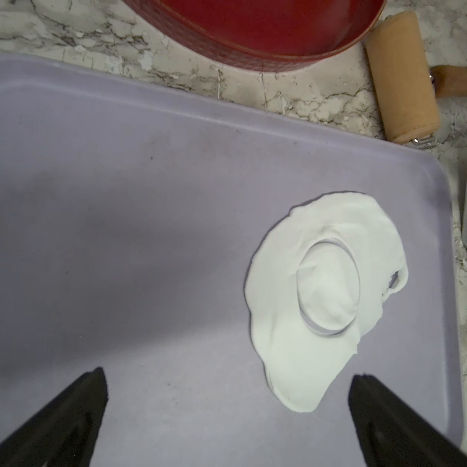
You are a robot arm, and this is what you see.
Prompt: How do I reposition the tool tip sideways and up or down so it's aimed at the purple tray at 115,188?
Response: left 6.7 centimeters, up 4.1 centimeters

Prompt: How much should the hand move in the plane normal to the approach direction to point right at the wooden roller at 408,93?
Response: right 15.5 centimeters, up 9.1 centimeters

Prompt: What forward distance along the approach axis separates the fingertips from the wooden roller at 408,93?
Response: about 18.8 centimeters

Prompt: Does the end effector have to travel left to line up with the dough at 328,268? Write 1 for yes and 0 for no.
Response: 0

